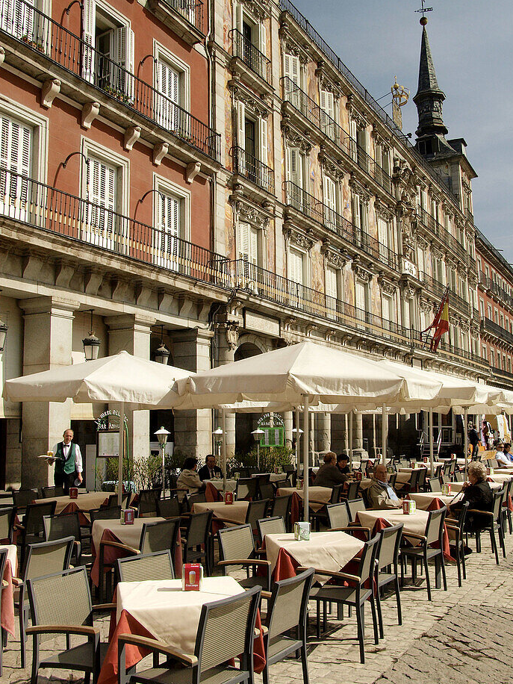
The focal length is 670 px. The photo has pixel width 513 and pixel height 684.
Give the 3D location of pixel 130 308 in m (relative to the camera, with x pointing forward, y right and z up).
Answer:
(15.90, -2.95, 0.80)

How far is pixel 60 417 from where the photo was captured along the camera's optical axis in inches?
545

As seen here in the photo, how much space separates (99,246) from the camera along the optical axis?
1472cm

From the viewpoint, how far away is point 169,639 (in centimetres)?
403

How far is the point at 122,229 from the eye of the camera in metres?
16.3

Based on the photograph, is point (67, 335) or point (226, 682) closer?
point (226, 682)

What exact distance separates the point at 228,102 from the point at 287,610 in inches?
765

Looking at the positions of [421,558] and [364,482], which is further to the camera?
[364,482]

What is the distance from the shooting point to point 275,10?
81.0 feet

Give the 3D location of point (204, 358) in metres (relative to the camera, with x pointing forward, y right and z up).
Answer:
(18.47, -1.42, -0.44)

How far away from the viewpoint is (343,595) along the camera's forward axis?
5.61 meters

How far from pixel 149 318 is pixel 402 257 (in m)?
22.4

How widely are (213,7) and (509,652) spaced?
2060cm

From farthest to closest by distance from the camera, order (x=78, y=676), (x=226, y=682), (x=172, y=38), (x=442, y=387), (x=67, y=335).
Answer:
1. (x=172, y=38)
2. (x=67, y=335)
3. (x=442, y=387)
4. (x=78, y=676)
5. (x=226, y=682)

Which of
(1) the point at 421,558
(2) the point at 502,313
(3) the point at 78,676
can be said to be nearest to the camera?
(3) the point at 78,676

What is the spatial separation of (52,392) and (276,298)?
14.8 m

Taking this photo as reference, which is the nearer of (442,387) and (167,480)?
(442,387)

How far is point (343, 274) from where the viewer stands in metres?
28.7

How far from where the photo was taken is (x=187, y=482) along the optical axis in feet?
35.4

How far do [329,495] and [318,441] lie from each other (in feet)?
47.8

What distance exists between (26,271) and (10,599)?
8.93 metres

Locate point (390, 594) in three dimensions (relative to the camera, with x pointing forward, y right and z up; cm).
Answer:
(731, 145, -274)

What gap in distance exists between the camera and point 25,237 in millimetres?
12780
